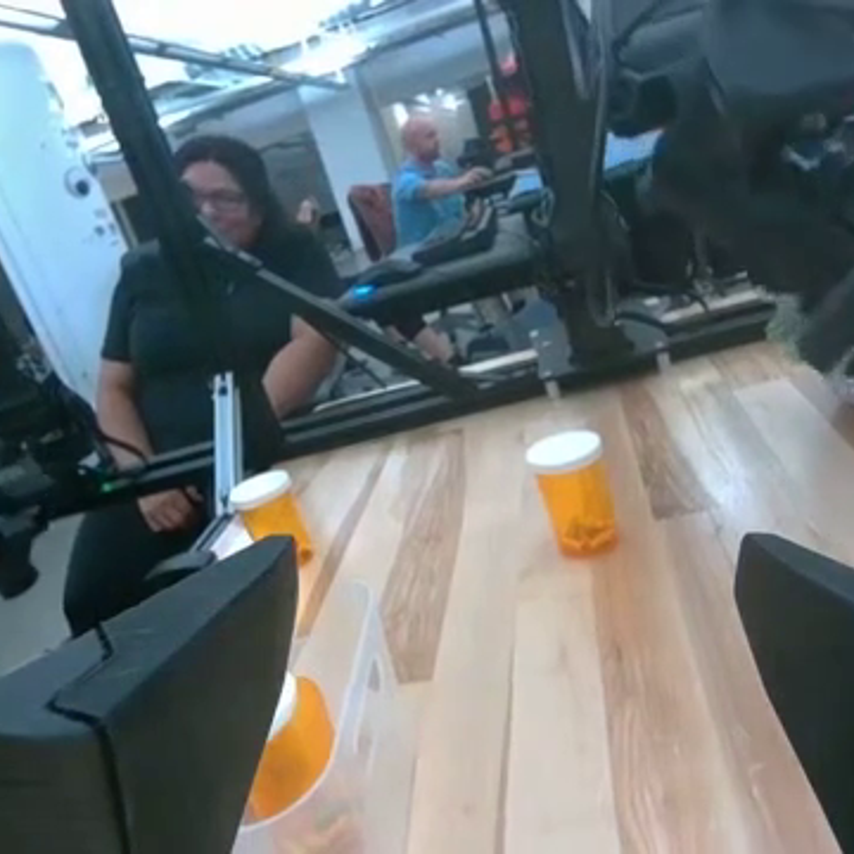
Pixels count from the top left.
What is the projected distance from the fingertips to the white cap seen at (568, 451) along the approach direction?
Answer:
Around 323 mm.
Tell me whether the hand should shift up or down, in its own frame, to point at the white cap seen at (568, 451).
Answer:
Down.
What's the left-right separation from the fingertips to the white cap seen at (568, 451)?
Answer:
Right 59 mm.
